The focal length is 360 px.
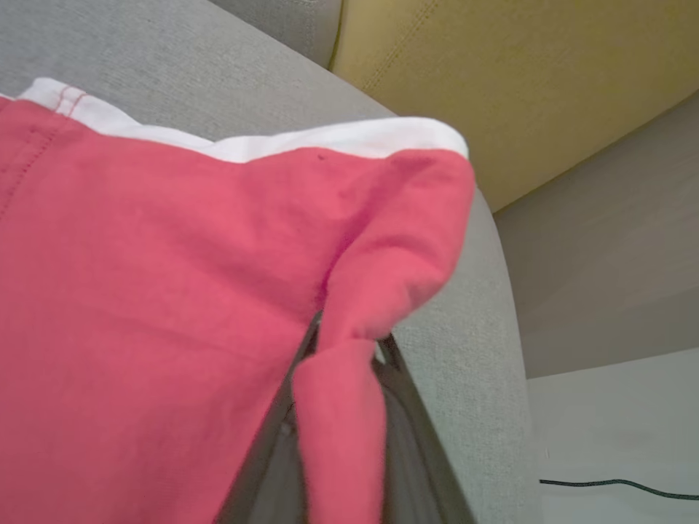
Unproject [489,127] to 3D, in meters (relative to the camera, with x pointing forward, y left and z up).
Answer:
(0.398, -0.150, 0.143)

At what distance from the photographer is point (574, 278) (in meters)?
0.43

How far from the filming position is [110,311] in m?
0.13

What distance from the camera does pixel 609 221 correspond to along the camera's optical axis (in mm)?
420

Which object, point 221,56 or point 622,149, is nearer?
point 221,56

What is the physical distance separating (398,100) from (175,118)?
25.9 centimetres

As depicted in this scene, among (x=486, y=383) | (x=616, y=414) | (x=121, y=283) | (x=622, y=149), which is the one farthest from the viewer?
(x=616, y=414)

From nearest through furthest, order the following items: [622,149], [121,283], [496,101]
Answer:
[121,283]
[496,101]
[622,149]

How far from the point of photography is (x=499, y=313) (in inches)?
11.68

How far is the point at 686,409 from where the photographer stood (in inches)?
19.97

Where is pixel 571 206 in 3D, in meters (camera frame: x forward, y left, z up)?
(0.460, -0.278, 0.069)

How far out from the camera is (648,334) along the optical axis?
45.5 centimetres

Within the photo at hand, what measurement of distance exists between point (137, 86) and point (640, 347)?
2.148 ft

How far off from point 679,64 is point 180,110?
0.43m

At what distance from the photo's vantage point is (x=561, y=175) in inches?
18.77

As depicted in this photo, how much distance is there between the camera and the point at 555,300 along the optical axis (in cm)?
44.6

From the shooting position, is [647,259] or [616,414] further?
[616,414]

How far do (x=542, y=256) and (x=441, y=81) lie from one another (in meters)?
0.26

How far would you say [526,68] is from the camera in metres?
0.34

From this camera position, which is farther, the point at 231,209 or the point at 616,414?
the point at 616,414

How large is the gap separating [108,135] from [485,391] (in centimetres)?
25.6

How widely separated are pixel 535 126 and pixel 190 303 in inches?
15.67

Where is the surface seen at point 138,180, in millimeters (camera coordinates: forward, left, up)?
(154, 90, 34)
